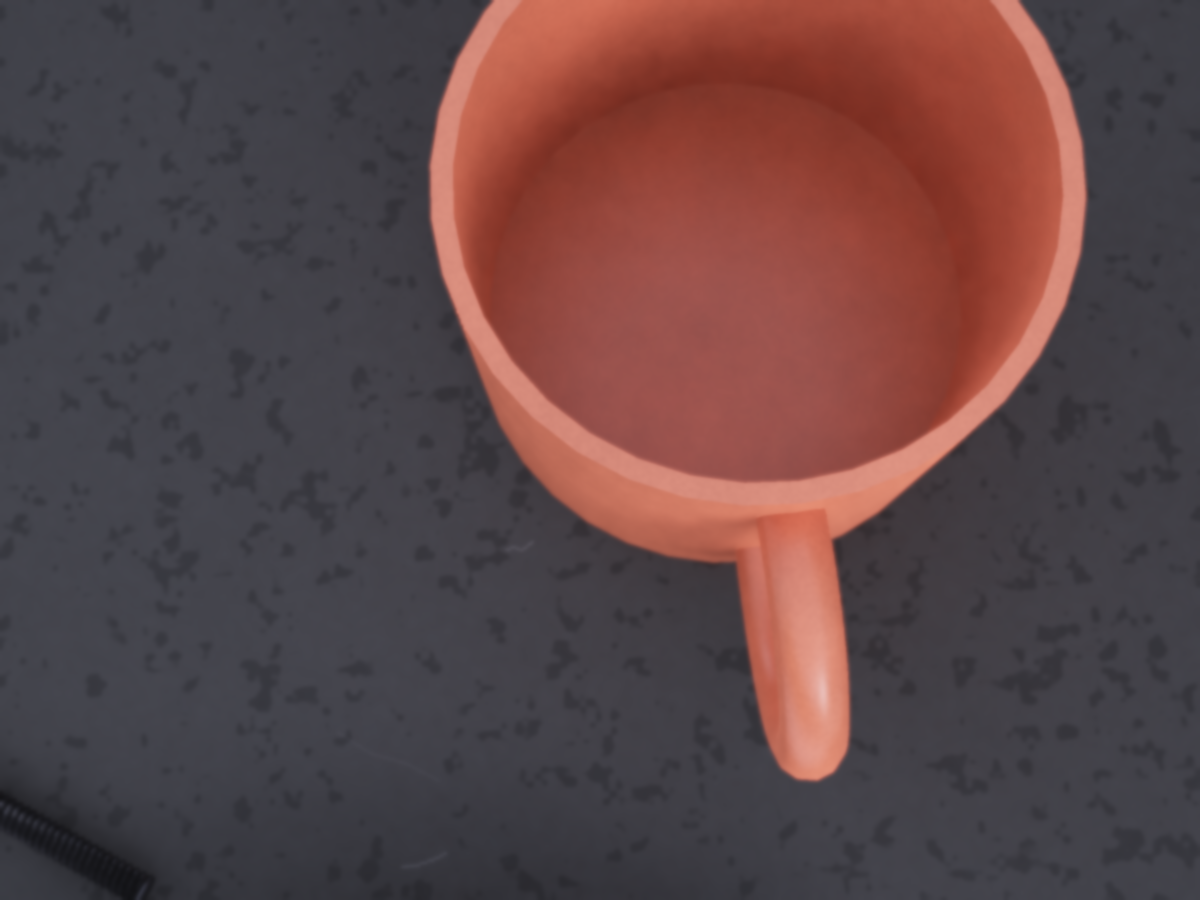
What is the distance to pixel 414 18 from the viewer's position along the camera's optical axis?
327 millimetres

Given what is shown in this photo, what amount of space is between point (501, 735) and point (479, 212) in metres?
0.09

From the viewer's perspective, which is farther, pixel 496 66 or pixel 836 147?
pixel 836 147

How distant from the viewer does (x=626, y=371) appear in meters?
0.31

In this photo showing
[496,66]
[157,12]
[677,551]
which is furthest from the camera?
[157,12]

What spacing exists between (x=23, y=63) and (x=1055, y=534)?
203 mm

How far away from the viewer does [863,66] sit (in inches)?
11.63

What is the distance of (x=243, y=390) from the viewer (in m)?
0.32

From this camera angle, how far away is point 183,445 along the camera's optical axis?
1.034ft

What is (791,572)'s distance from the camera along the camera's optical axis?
24.2 centimetres

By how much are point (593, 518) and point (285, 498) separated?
0.06m

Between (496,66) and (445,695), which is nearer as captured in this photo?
(496,66)

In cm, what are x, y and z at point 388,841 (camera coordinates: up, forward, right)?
(-6.6, 30.4, -3.6)

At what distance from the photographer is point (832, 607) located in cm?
24.3

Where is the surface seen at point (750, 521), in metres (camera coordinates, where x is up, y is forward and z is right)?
(-0.010, 0.253, 0.021)

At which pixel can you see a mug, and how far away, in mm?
(755, 275), 315 mm

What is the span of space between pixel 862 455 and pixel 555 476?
0.192 ft

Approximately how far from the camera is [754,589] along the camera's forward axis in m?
0.29
